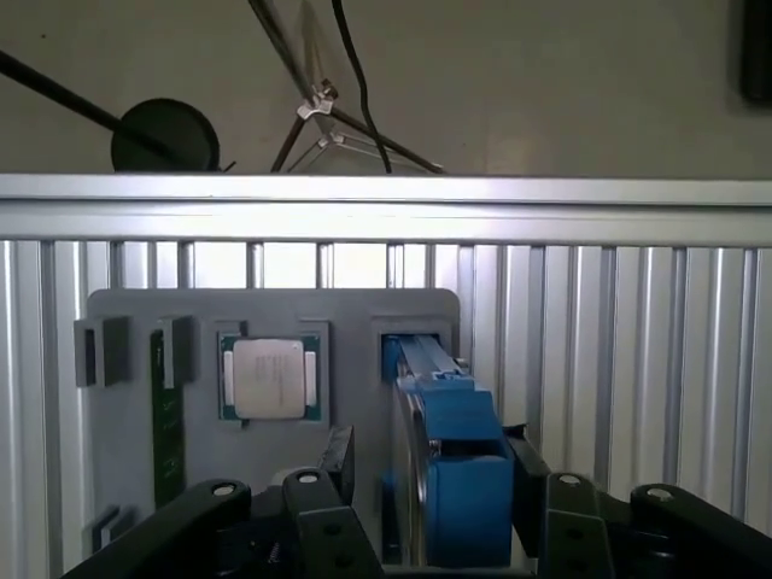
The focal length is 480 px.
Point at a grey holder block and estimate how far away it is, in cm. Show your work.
Location: (103, 338)
Edge pixels: (102, 318), (103, 387)
Size in the image = √((103 - 102)² + (387 - 318)²) = 69 px
Physical size ≈ 3.5 cm
Distance from the camera = focal length × physical size / size in the image = 480 × 3.5 / 69 = 24.3 cm
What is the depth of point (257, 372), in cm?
25.0
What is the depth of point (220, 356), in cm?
25.4
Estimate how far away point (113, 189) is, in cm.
26.7
